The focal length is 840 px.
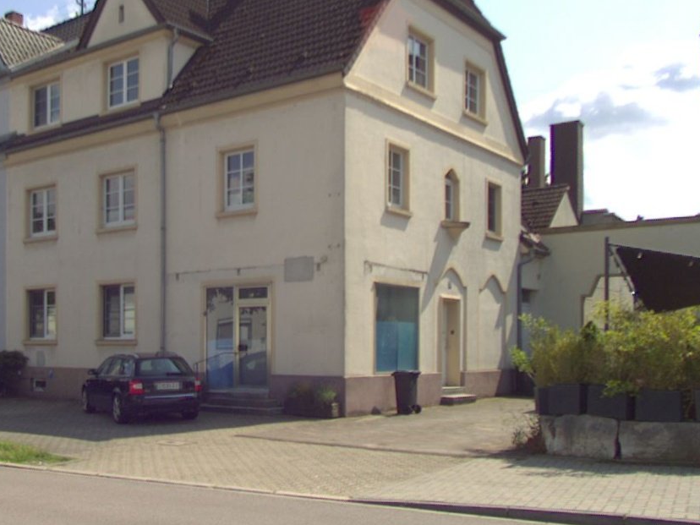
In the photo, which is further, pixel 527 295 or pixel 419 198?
pixel 527 295

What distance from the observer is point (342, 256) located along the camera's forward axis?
18.5 meters

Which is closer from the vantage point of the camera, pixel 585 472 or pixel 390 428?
pixel 585 472

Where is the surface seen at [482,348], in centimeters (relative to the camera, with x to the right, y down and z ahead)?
(358, 238, 2483)

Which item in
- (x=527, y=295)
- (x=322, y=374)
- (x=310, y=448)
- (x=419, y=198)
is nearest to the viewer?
(x=310, y=448)

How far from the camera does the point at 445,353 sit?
2336 centimetres

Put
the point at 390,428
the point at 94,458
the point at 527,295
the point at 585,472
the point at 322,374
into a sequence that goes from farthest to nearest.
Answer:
the point at 527,295
the point at 322,374
the point at 390,428
the point at 94,458
the point at 585,472

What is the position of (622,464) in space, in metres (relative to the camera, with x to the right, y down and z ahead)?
(3.48, 2.59, 11.86)

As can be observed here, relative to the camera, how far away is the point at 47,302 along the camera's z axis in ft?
77.7

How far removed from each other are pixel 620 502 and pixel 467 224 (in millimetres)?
14480

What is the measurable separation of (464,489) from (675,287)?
6262 cm

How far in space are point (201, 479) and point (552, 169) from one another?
3122 cm

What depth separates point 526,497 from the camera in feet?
30.0

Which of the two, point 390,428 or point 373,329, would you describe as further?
point 373,329

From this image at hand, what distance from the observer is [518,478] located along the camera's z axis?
10662 millimetres

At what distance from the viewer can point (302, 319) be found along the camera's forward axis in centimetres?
1892

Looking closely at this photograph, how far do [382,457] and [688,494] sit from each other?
4415 millimetres

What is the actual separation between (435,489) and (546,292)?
19.7m

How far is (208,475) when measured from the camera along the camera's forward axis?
35.5ft

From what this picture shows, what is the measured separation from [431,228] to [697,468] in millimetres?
11626

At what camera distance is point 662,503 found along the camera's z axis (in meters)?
8.81

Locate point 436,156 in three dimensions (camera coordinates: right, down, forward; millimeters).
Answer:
(2066, -2560, 22665)

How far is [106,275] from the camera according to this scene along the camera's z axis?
2217cm
